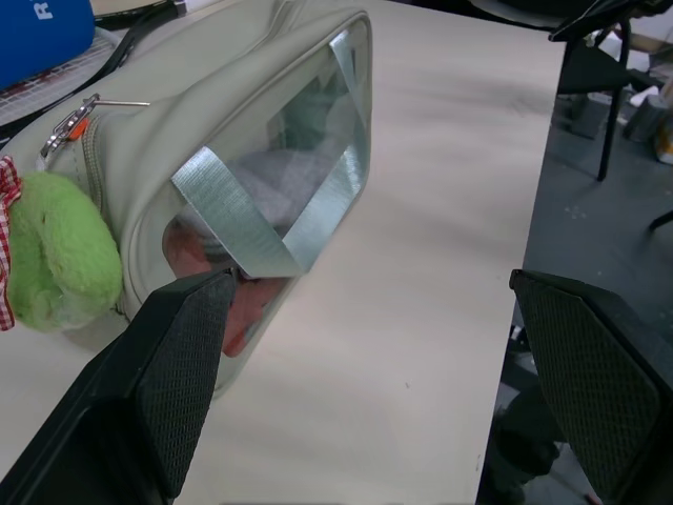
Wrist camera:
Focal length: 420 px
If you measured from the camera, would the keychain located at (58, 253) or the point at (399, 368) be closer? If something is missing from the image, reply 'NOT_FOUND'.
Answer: The keychain located at (58, 253).
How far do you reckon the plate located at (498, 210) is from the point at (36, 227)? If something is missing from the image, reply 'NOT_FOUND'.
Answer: NOT_FOUND
